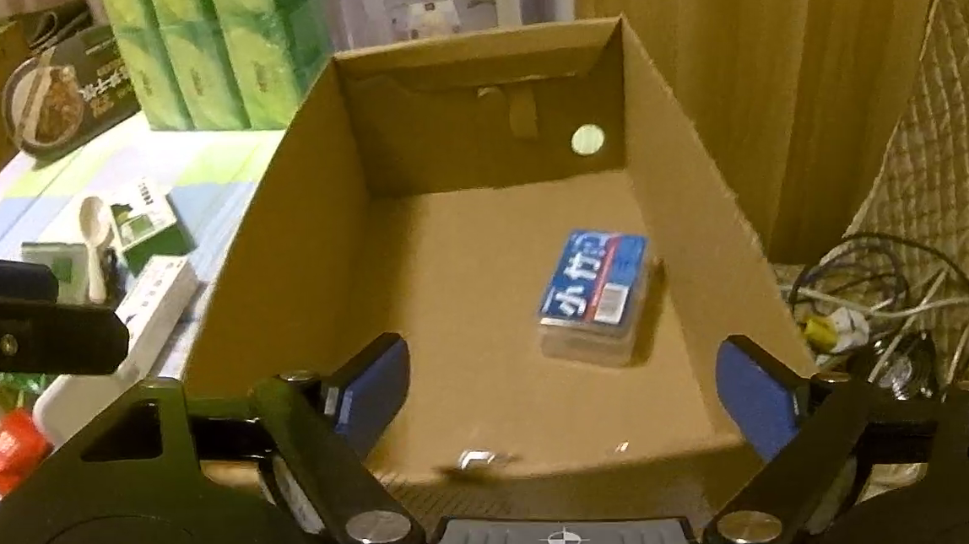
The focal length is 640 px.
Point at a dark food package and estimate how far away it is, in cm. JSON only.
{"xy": [65, 95], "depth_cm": 59.9}
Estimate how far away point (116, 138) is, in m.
0.636
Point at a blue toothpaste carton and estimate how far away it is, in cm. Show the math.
Location: (595, 293)
Edge pixels: (547, 287), (642, 304)
Span in pixels = sqrt((642 - 547)^2 + (304 - 287)^2) = 97 px
Real span: about 5.5 cm
Distance = focal length * real span / span in pixels = 640 * 5.5 / 97 = 36.3 cm
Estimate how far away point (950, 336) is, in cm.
62.0
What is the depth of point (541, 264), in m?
0.428
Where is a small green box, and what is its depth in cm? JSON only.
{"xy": [196, 50], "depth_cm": 56.6}
